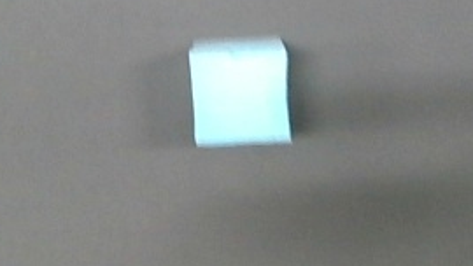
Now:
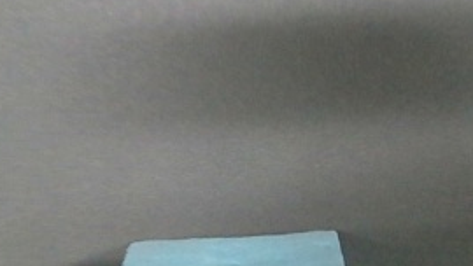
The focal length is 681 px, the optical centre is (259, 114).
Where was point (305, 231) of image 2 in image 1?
[271, 42]
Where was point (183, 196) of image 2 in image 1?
[221, 26]
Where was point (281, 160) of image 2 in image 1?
[261, 11]
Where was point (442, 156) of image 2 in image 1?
[326, 11]
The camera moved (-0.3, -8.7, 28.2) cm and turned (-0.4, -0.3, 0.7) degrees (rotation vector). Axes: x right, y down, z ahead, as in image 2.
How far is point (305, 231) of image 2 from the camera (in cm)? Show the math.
Match in image 1: (271, 42)
Lens distortion: small
With the camera's turn undone = (271, 42) rotated by (0.4, 0.3, -0.7) degrees = (274, 37)
Parallax in y = 37 − 231 = -194 px
Pixels from centre = 37 − 114 = -77 px
Depth = (focal length × move down − pixels from centre × move ahead) / parallax = (681 × (-8.7) − (-77) × 28.2) / (-194) = (-5924.7 − (-2171.4)) / (-194) = -3753.3 / (-194) = 19.3 cm
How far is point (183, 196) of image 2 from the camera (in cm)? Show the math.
Match in image 1: (221, 26)
Lens distortion: small
With the camera's turn undone = (221, 26) rotated by (0.4, 0.3, -0.7) degrees = (223, 22)
Parallax in y = 22 − 196 = -174 px
Pixels from centre = 22 − 114 = -92 px
Depth = (focal length × move down − pixels from centre × move ahead) / parallax = (681 × (-8.7) − (-92) × 28.2) / (-174) = (-5924.7 − (-2594.4)) / (-174) = -3330.3 / (-174) = 19.1 cm
